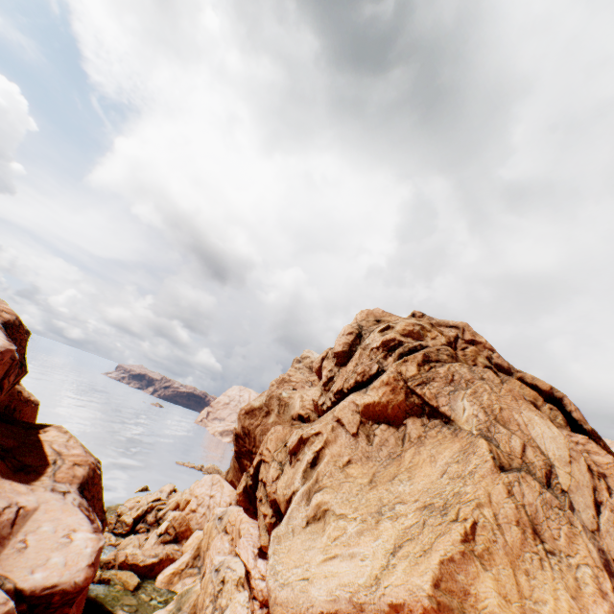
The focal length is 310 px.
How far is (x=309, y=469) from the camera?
20250mm

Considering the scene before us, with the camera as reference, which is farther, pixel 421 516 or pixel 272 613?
pixel 421 516

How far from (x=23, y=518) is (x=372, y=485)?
2069 centimetres

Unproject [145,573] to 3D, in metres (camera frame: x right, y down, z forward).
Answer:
(-19.38, 31.92, 36.81)

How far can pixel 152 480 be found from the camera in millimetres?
69188

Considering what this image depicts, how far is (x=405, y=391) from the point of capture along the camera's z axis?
22938 millimetres

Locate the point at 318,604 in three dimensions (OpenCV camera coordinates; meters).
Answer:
(0.49, 13.13, 13.53)

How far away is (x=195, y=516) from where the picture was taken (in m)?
46.8

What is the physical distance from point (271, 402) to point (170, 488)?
3062cm

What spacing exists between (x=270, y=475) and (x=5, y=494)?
1591 centimetres

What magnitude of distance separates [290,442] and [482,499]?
12.2 meters

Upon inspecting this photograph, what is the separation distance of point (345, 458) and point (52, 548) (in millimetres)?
17781

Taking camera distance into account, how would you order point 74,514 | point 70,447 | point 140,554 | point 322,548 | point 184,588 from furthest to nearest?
point 140,554
point 184,588
point 70,447
point 74,514
point 322,548

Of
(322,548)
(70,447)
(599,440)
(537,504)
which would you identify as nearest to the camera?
(322,548)

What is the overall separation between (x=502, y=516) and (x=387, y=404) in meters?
8.75

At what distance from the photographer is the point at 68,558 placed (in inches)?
686

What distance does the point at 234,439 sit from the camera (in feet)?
133

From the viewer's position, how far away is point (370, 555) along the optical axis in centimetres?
1502

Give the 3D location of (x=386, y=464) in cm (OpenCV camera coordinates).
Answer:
(521, 1039, 2020)

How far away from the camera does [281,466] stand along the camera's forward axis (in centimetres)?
2362

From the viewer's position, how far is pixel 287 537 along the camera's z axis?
16797mm

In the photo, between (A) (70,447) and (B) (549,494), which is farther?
(A) (70,447)
